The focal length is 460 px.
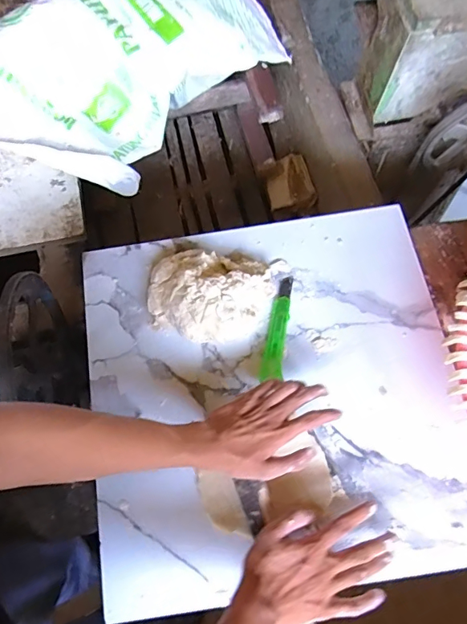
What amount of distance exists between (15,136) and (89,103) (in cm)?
17.2

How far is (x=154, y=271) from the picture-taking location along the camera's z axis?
66.5 centimetres

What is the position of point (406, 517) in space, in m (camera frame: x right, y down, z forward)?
(0.212, 0.254, 0.572)

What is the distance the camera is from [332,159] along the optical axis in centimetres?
103.2

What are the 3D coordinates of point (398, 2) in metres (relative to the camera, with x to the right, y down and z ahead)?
(0.290, -0.546, 0.839)

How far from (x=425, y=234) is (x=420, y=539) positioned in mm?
433

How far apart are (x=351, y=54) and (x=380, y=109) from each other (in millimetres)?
935

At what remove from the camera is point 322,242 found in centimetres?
70.1

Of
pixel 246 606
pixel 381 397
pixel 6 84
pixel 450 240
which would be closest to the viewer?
pixel 246 606

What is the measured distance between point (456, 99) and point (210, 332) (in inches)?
29.78

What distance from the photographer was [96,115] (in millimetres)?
965

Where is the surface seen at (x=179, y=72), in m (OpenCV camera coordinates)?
(-0.112, -0.489, 0.941)

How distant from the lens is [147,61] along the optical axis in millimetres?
929

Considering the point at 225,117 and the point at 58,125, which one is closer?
the point at 58,125

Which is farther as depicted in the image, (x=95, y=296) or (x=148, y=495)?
(x=95, y=296)

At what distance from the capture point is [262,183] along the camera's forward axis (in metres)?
1.168

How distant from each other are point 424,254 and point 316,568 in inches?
18.39

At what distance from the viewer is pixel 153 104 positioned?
3.165 ft

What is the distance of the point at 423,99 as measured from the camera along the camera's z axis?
3.202ft

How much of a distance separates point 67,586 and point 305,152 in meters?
1.190

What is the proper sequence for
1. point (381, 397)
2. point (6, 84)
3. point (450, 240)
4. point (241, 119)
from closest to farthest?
point (381, 397)
point (450, 240)
point (6, 84)
point (241, 119)

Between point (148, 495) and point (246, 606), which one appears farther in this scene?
point (148, 495)

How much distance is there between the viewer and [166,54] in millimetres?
925
